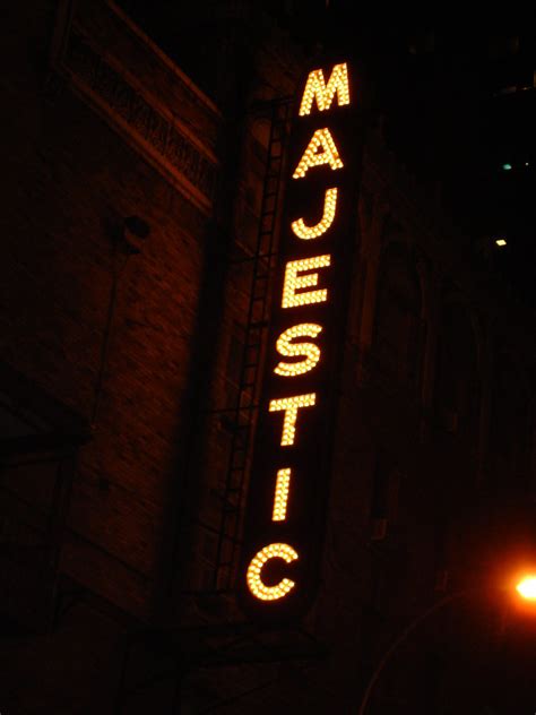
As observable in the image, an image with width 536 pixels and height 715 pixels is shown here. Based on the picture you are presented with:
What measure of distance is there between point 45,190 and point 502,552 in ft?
55.7

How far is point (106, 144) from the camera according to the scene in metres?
25.2

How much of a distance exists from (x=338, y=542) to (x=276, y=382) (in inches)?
284

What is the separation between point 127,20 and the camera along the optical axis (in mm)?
26047

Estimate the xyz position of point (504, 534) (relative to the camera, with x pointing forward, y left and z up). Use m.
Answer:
(35.97, -5.83, -4.36)

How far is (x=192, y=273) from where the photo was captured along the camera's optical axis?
2678cm

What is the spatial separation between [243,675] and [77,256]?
8.10 meters

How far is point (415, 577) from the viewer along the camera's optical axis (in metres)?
33.0

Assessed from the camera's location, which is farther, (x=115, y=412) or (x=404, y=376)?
(x=404, y=376)

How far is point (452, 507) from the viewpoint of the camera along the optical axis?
34938mm

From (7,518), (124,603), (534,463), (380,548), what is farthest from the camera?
(534,463)

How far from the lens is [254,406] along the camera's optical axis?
25078mm

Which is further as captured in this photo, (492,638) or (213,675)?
(492,638)

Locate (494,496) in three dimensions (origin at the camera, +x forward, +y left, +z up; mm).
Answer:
(36469, -5661, -3459)

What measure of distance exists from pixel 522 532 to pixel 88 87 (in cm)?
1692

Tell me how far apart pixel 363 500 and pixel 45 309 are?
1074 centimetres

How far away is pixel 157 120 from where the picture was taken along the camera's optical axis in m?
26.5

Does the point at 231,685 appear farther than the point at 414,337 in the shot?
No

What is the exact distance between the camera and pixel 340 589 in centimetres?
2972

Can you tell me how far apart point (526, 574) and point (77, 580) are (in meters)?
6.72

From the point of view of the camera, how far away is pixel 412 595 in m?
32.7

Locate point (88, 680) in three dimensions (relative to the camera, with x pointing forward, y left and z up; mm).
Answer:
(22281, 2734, -4925)

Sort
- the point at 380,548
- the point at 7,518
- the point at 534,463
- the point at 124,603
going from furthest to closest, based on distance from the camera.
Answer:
1. the point at 534,463
2. the point at 380,548
3. the point at 124,603
4. the point at 7,518
